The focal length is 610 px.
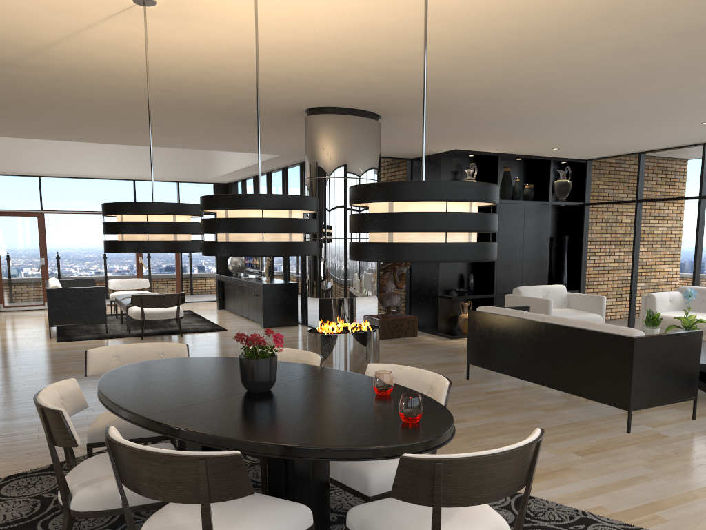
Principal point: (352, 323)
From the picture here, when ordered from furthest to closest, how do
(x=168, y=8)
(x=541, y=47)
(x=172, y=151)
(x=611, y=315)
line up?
(x=172, y=151)
(x=611, y=315)
(x=541, y=47)
(x=168, y=8)

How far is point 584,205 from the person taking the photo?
9.90 meters

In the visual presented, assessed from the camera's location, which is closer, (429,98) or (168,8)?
(168,8)

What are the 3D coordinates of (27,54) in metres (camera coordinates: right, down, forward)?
(-2.23, -1.84, 4.16)

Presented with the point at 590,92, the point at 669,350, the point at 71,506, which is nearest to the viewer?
the point at 71,506

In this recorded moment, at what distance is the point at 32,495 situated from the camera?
139 inches

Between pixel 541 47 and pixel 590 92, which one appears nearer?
pixel 541 47

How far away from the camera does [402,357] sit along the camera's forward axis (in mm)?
7693

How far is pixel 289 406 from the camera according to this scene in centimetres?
264

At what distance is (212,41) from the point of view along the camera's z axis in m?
3.89

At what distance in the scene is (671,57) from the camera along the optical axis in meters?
4.24

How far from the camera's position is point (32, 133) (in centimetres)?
734

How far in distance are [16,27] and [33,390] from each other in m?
3.60

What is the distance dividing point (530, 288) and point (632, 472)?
14.5 ft

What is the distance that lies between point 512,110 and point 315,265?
8.09ft

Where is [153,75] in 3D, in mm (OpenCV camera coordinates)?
(-1544, -1915, 4708)

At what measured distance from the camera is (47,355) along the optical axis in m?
7.79

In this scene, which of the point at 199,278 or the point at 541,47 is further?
the point at 199,278

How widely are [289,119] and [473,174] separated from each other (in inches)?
149

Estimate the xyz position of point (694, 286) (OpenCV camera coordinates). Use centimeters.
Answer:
(467, -51, 831)

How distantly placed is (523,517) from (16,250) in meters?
12.8

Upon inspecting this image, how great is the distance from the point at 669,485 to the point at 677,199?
6038 mm

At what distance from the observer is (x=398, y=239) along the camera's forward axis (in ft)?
6.75
